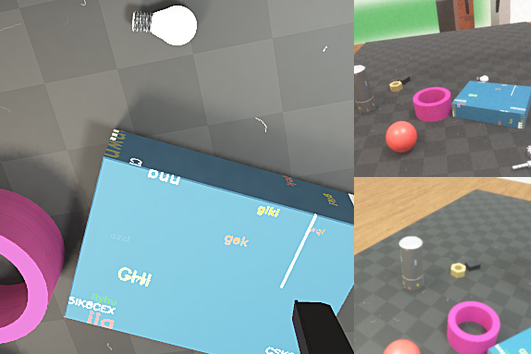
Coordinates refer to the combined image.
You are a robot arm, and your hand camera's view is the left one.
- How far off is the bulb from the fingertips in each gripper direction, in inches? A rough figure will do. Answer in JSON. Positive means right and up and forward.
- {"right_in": 0, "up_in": 1, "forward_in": 8}
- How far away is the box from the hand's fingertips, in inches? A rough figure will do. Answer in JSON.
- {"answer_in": 9}
